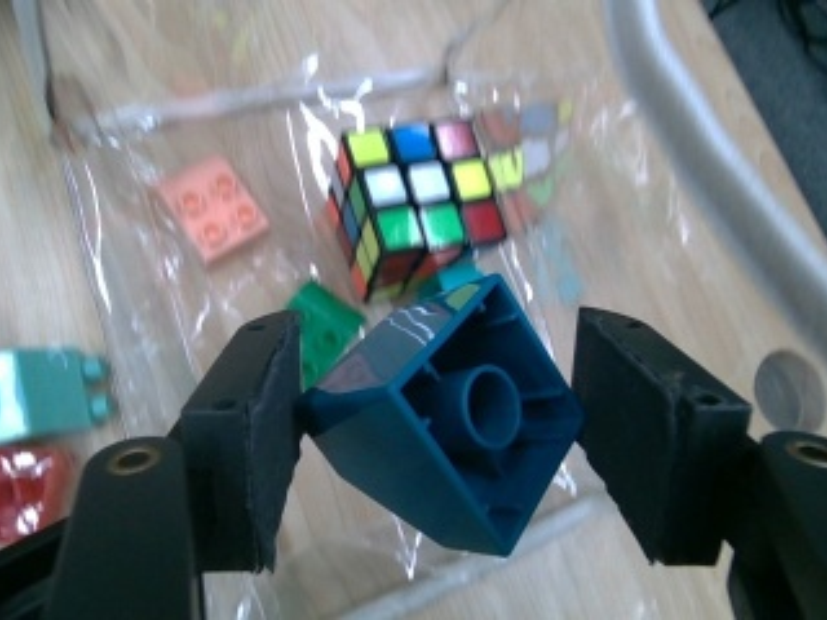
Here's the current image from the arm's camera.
- To slide the bag at (135,293) away from the centre of the photo, which side of it should I push, left or right?
- right
- If a level laser beam moves upward across the image from its bottom, which of the pink brick at (213,205) or the green brick at (324,321) does it cross first?
- the green brick
- In photo terms, if a rope tied to the bag at (135,293) is pulled rightwards, does the bag at (135,293) move away from the centre or toward the centre?
- toward the centre
